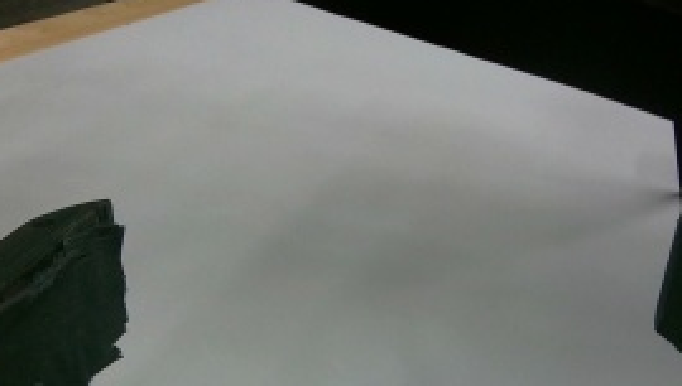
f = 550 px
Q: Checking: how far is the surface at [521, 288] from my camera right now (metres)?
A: 0.303
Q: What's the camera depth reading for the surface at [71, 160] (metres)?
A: 0.331
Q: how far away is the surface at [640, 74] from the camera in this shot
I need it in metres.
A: 0.770
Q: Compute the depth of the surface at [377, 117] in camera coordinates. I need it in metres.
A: 0.446
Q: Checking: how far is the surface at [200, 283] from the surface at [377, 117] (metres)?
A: 0.231
